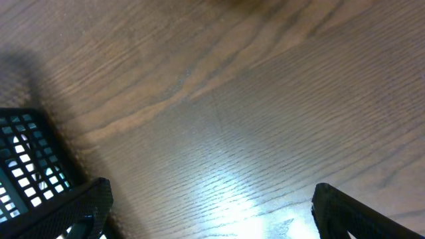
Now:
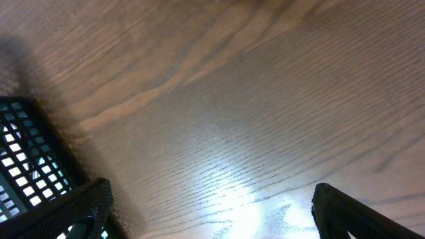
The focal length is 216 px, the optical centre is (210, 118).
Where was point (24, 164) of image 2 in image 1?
[32, 175]
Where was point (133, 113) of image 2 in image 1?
[140, 126]
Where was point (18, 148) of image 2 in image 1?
[28, 159]
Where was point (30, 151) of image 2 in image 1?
[39, 161]
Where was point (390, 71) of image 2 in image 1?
[391, 89]
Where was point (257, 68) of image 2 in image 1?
[261, 84]
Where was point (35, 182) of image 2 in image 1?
[43, 193]
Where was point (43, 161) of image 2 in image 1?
[51, 172]
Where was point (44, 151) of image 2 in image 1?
[52, 162]
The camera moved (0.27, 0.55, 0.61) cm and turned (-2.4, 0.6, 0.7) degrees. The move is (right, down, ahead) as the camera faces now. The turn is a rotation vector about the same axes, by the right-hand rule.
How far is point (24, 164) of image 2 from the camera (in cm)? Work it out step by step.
In image 1: (32, 175)
Lens distortion: small
Corrected for the turn = (32, 175) rotated by (2.4, -0.6, -0.7) degrees = (31, 168)
Shift in x = 31 - 24 = 7 px, too small to triangulate
Depth by eye ≈ 23.4 cm
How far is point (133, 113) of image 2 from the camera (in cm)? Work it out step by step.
In image 1: (140, 126)
Lens distortion: small
Corrected for the turn = (140, 126) rotated by (2.4, -0.6, -0.7) degrees = (138, 118)
Shift in x = 138 - 133 = 5 px, too small to triangulate
Depth by eye ≈ 26.3 cm
